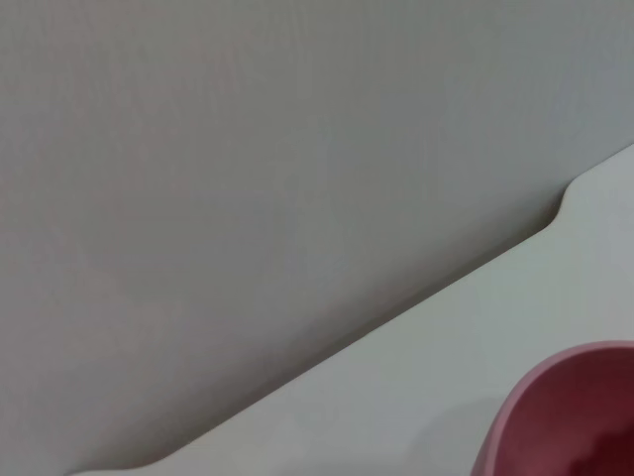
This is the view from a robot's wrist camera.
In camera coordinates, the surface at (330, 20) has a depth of 0.272 metres.
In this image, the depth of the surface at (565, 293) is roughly 0.400 metres.
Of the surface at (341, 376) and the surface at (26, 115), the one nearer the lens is the surface at (26, 115).
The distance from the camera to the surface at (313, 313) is 0.395 metres.
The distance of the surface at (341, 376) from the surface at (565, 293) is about 0.158 metres.
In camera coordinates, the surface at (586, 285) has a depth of 0.402 metres.
